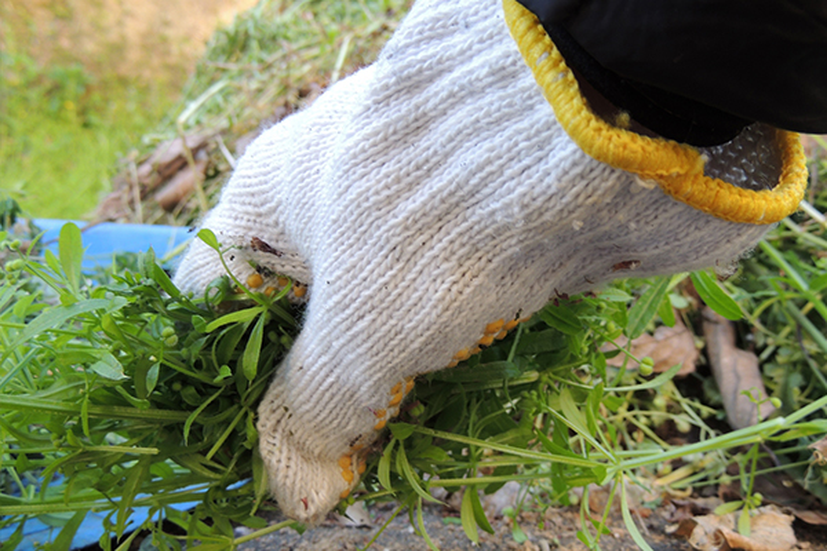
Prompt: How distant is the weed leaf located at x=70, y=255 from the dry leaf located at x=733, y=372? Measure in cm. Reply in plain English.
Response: Going straight from the dry leaf located at x=733, y=372 to the weed leaf located at x=70, y=255 covers 32.2 centimetres.

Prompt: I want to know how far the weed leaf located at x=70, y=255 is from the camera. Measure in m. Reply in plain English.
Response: The camera sees the weed leaf located at x=70, y=255 at a depth of 0.330 metres.

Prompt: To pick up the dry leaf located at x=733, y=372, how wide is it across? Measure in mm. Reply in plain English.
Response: Width-wise, the dry leaf located at x=733, y=372 comes in at 23 millimetres.

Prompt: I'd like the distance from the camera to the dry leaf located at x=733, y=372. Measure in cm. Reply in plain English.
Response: The dry leaf located at x=733, y=372 appears at a camera distance of 47.3 centimetres.

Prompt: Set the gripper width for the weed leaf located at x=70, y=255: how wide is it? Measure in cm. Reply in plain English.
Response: The weed leaf located at x=70, y=255 is approximately 0.7 centimetres in width.

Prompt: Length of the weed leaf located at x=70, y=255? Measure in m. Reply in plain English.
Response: Physically, the weed leaf located at x=70, y=255 is about 0.026 metres in length.

